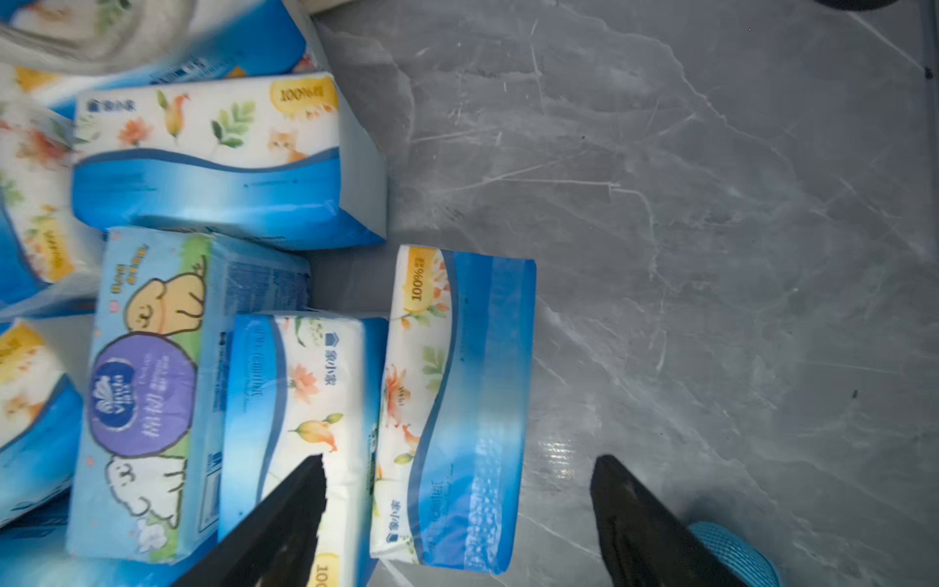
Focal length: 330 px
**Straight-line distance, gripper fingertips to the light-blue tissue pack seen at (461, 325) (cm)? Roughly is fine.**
6 cm

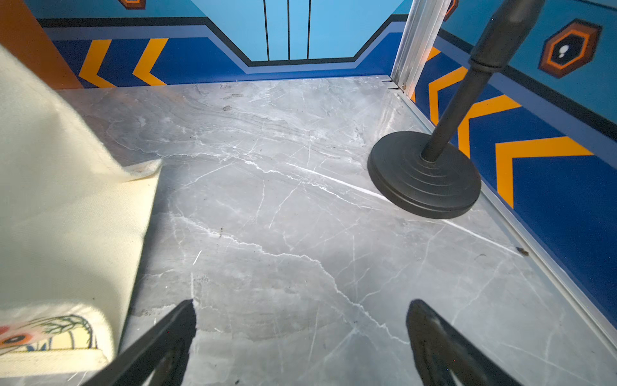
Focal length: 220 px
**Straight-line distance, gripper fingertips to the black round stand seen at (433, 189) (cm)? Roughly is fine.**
18 cm

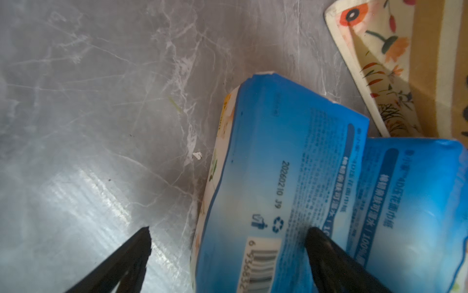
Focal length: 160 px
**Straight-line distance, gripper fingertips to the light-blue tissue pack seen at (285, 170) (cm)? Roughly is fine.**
5 cm

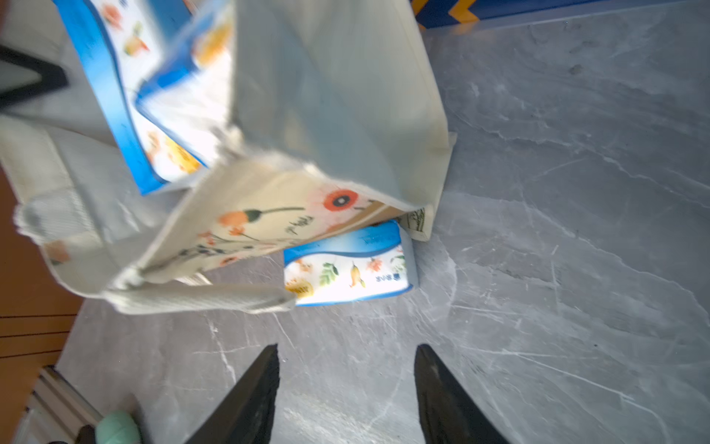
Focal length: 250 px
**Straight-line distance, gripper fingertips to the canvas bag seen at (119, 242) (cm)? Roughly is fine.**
22 cm

